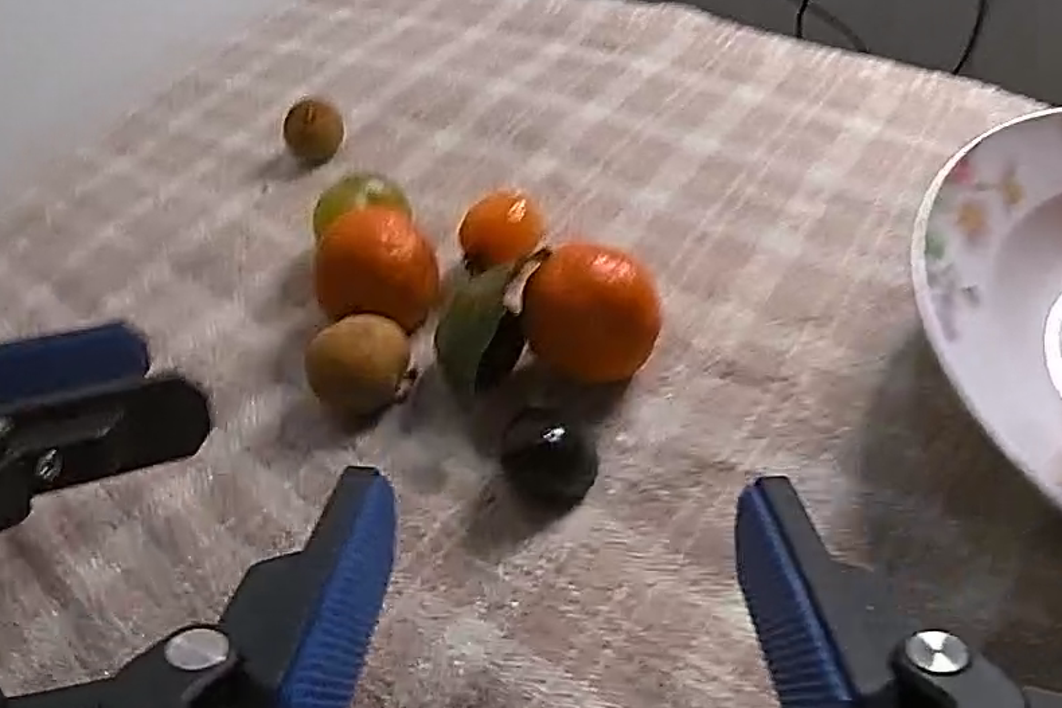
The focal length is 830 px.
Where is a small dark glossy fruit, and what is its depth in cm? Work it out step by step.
Position in the image: (547, 454)
Endpoints: (506, 431), (592, 485)
Size in the image = √((592 - 506)² + (485 - 431)²) = 102 px
Physical size ≈ 2.4 cm
Distance from the camera = focal length × physical size / size in the image = 830 × 2.4 / 102 = 19.5 cm
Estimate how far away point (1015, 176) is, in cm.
22.3
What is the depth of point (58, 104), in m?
0.396
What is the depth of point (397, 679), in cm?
16.7
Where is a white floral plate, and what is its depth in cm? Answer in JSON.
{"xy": [1025, 261], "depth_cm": 21.5}
